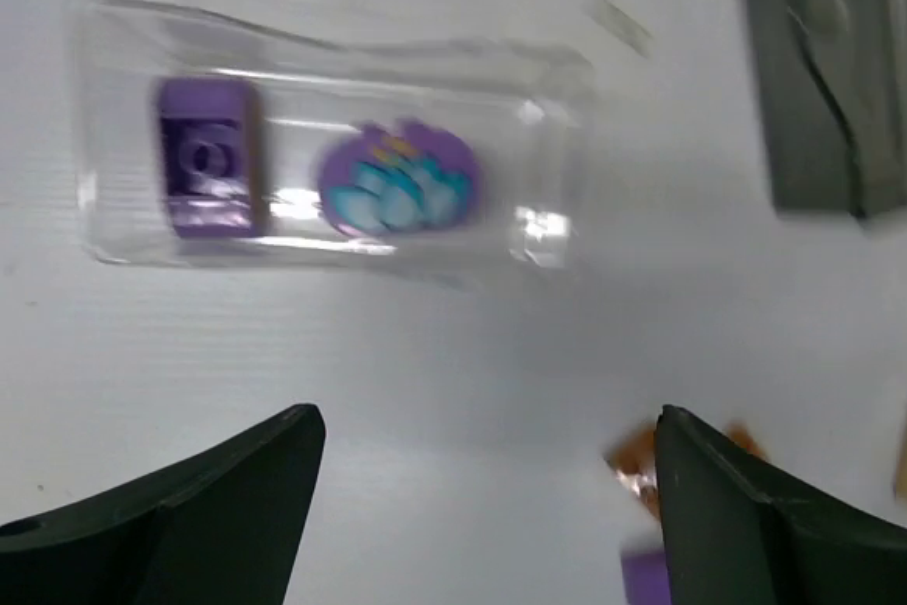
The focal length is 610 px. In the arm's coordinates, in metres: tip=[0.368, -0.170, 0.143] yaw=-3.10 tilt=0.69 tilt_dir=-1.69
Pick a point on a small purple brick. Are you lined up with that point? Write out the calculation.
Small purple brick: pixel (209, 115)
Going straight down, the gripper lands at: (446, 332)
Gap right in the image ≈ -0.089 m
Gap up in the image ≈ 0.088 m
Image right, in the arm's axes = (cos(yaw), sin(yaw)) = (cos(-3.10), sin(-3.10)) = (-0.999, -0.042)
Image up, in the arm's axes = (-sin(yaw), cos(yaw)) = (0.042, -0.999)
Move = gap right × image right + gap up × image up = -0.089 × (-0.999, -0.042) + 0.088 × (0.042, -0.999) = (0.093, -0.084) m
Target = tip + move = (0.368, -0.170) + (0.093, -0.084) = (0.461, -0.254) m
Length of the move = √(0.093² + (-0.084)²) = 0.125 m
Lined up (within 0.02 m)? 0.125 ≥ 0.02, so no
